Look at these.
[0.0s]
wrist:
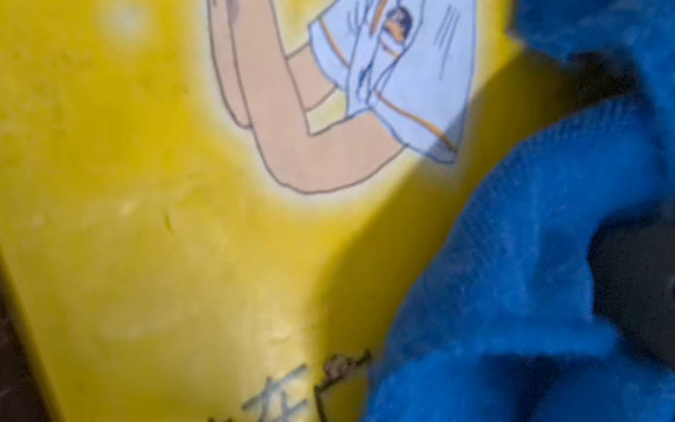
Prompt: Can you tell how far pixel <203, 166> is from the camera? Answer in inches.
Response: About 3.7 in

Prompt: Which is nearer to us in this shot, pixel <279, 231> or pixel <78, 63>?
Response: Pixel <78, 63>

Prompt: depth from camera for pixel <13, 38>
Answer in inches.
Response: About 3.0 in

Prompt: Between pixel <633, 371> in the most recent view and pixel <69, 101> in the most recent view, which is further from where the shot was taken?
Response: Pixel <633, 371> in the most recent view

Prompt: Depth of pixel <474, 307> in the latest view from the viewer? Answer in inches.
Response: About 3.9 in

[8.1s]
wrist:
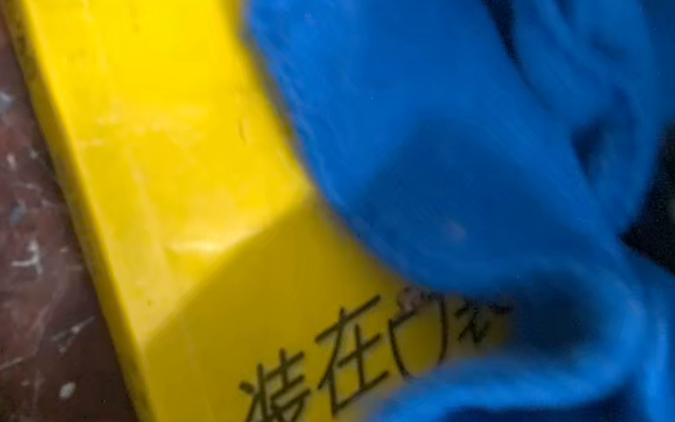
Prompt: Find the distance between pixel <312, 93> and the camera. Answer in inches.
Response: About 3.5 in

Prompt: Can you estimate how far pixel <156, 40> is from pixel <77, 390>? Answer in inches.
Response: About 2.0 in

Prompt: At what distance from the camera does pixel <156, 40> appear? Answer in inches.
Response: About 3.2 in

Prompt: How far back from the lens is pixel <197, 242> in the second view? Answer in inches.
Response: About 3.4 in

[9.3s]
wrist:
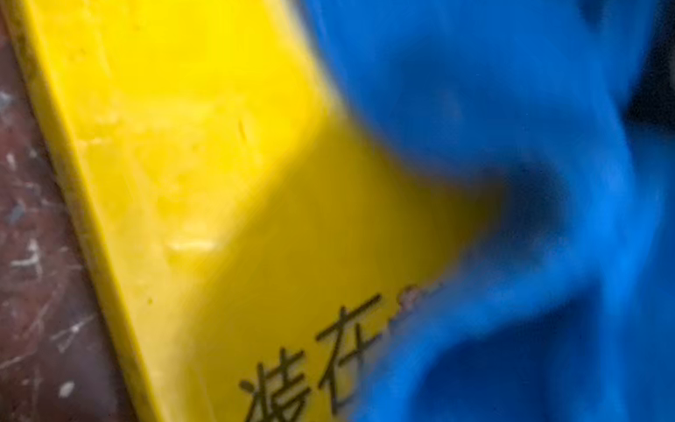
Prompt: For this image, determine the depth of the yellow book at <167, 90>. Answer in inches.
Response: About 3.3 in

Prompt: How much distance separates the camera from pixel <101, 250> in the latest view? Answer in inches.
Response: About 3.2 in

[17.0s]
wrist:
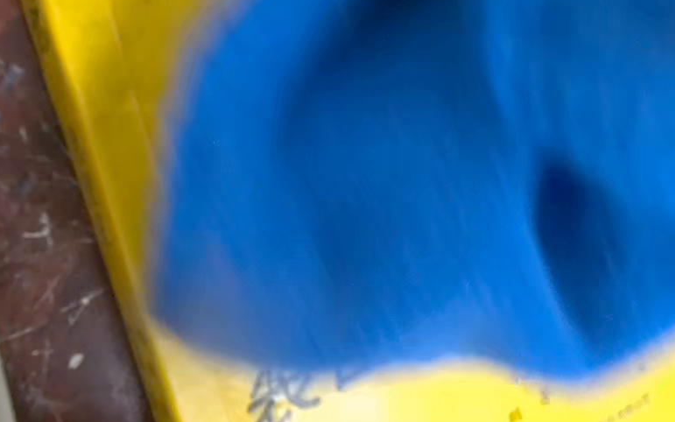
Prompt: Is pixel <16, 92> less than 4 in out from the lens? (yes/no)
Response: Yes

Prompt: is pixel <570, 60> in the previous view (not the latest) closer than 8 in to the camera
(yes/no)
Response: Yes

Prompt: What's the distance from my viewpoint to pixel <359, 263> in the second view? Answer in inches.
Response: About 3.9 in

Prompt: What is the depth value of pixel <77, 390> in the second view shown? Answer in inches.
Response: About 3.4 in

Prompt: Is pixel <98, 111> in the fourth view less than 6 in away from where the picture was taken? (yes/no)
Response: Yes

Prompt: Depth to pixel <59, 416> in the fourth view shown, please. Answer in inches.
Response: About 3.4 in

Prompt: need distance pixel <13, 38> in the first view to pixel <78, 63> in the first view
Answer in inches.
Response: About 0.4 in

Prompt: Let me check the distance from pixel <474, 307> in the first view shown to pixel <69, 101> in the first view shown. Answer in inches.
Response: About 2.7 in

